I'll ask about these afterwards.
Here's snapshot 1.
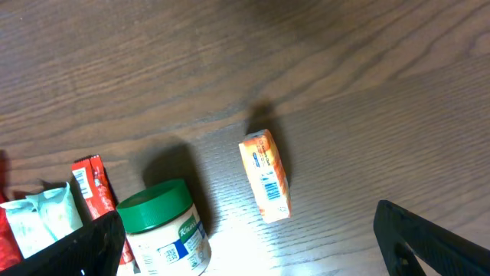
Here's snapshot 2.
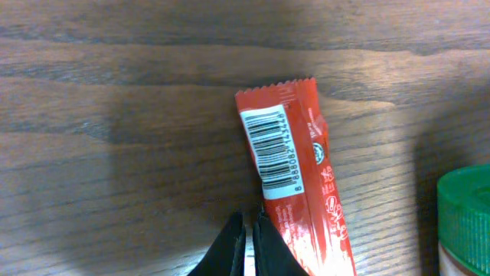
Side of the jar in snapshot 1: left.
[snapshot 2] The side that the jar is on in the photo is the right.
